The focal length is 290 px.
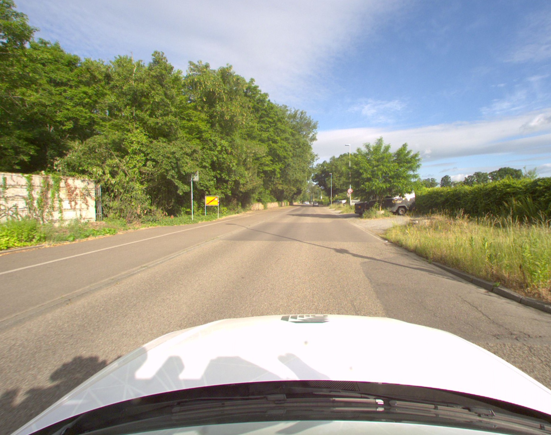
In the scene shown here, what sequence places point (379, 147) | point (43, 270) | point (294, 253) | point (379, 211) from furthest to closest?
1. point (379, 211)
2. point (379, 147)
3. point (294, 253)
4. point (43, 270)

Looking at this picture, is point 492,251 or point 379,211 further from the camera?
point 379,211

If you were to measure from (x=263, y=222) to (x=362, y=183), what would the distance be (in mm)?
8602

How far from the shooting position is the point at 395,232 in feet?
39.0

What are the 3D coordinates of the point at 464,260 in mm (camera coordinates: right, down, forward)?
(3936, 878, 5664)

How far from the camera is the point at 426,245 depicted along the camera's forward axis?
7.28 meters

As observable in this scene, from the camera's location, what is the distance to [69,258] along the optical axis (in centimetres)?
773

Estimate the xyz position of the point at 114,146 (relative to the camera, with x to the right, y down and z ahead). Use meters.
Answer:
(-10.40, -4.60, 19.65)

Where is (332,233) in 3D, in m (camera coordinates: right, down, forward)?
(2.60, 0.71, 12.83)

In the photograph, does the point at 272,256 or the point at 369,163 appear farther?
the point at 369,163

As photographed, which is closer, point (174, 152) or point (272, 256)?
point (272, 256)

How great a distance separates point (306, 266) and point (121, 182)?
1557cm

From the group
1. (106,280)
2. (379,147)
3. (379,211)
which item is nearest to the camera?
(106,280)

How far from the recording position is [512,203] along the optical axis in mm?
12427

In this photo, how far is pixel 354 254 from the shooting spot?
314 inches

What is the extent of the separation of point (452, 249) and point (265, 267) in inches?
170

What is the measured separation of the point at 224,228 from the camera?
15.2 metres

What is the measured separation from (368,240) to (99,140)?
16.4 m

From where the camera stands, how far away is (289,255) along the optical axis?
7.85 m

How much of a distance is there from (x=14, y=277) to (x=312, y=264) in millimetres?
5902

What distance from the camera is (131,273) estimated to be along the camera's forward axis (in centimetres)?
619

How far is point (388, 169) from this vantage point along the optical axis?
2059 centimetres

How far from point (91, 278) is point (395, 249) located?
305 inches
